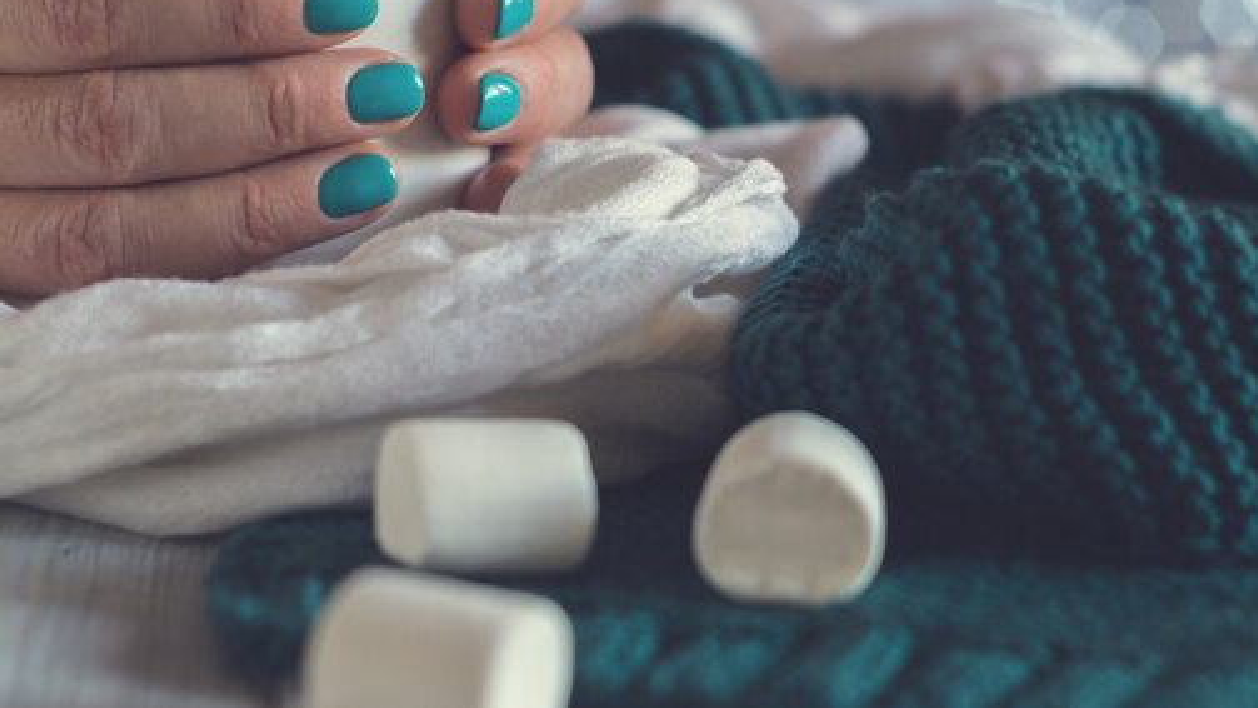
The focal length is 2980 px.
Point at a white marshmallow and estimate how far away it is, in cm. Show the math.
Pixel: (486, 494)
Opposite edges: (376, 491), (596, 499)
Apparent size = sqrt((596 - 376)**2 + (499 - 491)**2) = 220 px
Physical size ~ 2.8 cm
Distance = focal length * physical size / apparent size = 2980 * 2.8 / 220 = 37.9 cm
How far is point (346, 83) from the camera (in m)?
0.446
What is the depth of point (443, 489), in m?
0.376
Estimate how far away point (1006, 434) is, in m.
0.389
